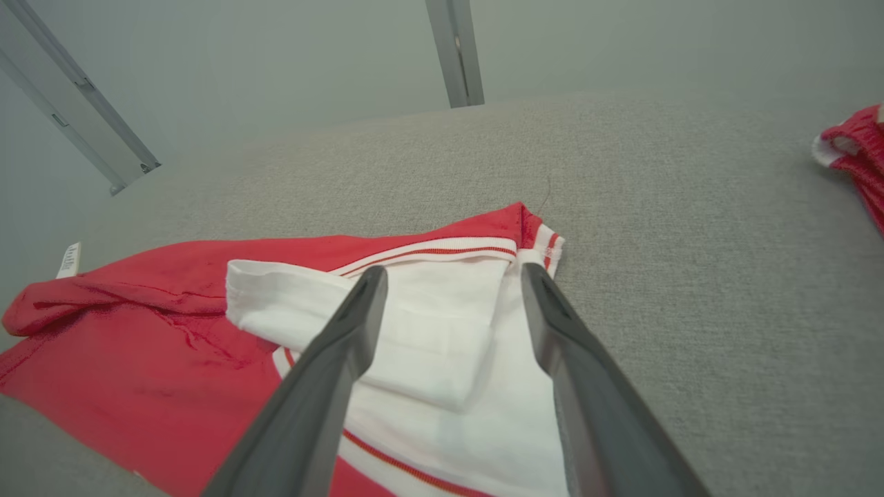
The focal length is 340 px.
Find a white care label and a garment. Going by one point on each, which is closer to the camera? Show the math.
White care label: at (72, 254), depth ~ 27.4 cm
Garment: at (136, 368), depth ~ 20.8 cm
Comparison: 20.8 < 27.4
Answer: garment
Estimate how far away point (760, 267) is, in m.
0.165
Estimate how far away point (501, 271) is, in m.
0.171
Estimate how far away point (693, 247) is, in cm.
18.2
